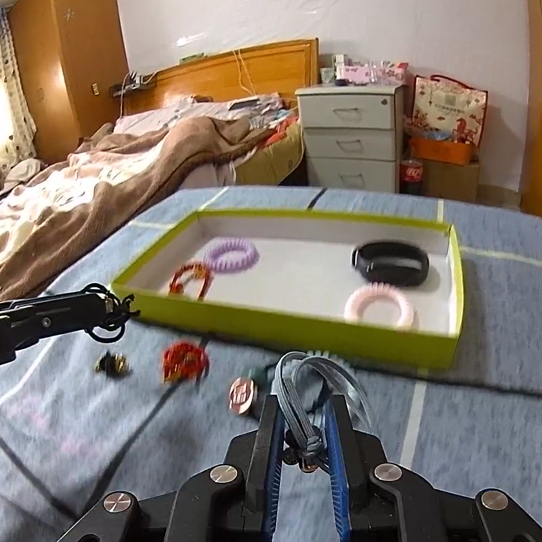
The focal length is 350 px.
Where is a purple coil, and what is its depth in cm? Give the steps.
Pixel: (233, 254)
Edges: (202, 259), (258, 252)
Span in pixels = sqrt((258 - 202)^2 + (259 - 252)^2) = 56 px
True span ≈ 5.5 cm
Distance from the camera = focal length * true span / span in pixels = 350 * 5.5 / 56 = 34.4 cm
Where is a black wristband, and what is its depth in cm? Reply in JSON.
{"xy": [380, 262], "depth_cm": 26.9}
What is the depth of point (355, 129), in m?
1.197
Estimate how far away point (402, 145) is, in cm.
134.9
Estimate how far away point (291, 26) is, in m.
1.333
